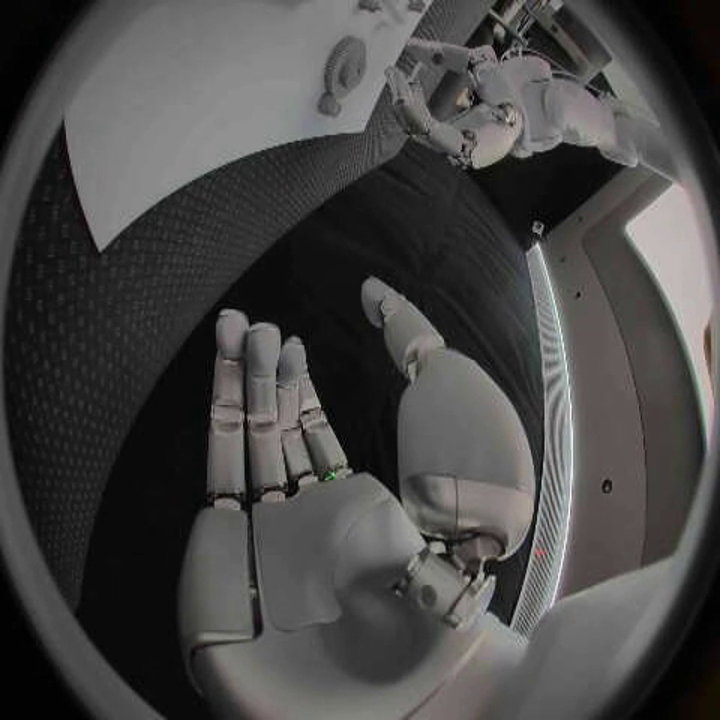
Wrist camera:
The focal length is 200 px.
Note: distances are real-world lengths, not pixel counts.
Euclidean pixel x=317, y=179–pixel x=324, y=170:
0.02 m
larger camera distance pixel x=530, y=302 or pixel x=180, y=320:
pixel x=530, y=302
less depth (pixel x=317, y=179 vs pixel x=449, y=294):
pixel x=317, y=179
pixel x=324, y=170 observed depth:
0.27 m
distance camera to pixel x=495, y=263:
1.45 m
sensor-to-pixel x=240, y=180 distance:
0.15 m
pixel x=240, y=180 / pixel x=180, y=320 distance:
0.13 m
